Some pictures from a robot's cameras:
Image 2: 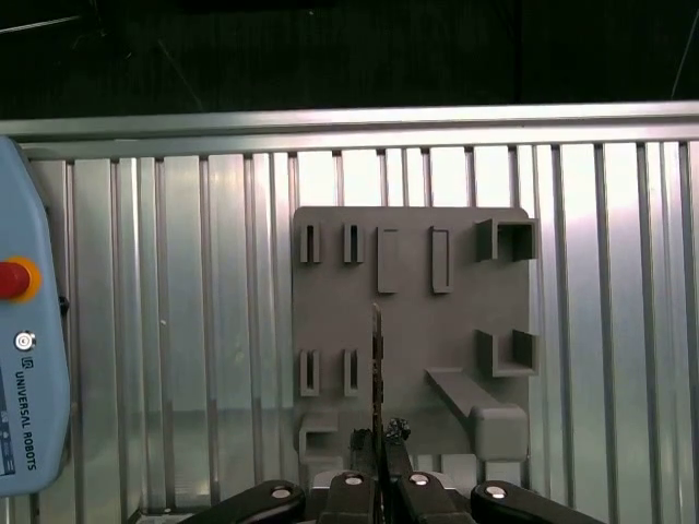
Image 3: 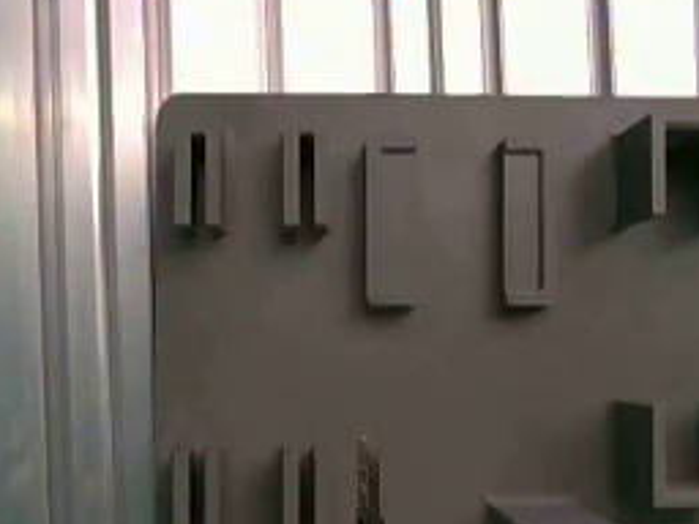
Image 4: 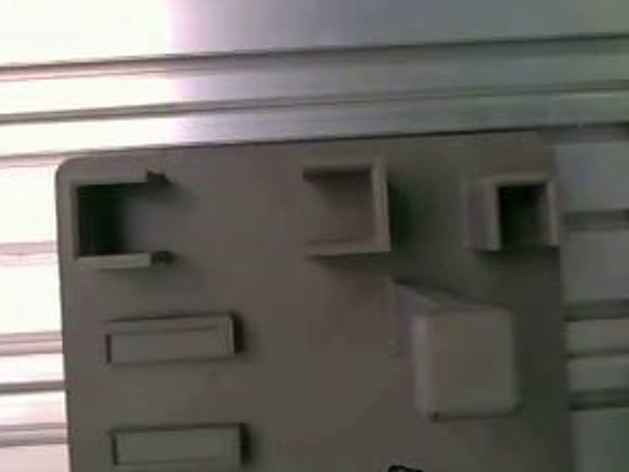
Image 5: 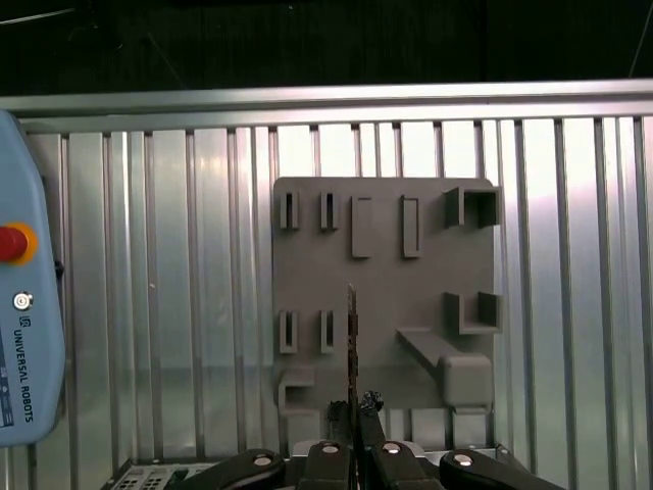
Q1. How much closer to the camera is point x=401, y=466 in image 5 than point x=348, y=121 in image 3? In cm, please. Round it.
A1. 28 centimeters

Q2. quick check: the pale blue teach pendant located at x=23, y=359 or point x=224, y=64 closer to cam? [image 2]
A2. the pale blue teach pendant located at x=23, y=359

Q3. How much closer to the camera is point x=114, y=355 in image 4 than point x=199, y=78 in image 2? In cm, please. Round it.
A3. 81 centimeters

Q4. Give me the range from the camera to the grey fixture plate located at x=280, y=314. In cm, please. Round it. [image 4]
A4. 37 centimeters

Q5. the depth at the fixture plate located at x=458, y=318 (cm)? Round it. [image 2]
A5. 38 centimeters

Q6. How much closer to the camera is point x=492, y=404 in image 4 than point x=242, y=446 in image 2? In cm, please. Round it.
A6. 15 centimeters

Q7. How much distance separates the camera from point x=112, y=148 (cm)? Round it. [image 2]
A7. 38 centimeters

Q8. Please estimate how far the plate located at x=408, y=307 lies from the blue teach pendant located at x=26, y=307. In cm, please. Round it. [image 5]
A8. 34 centimeters

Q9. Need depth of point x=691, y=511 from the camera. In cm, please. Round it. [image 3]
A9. 38 centimeters

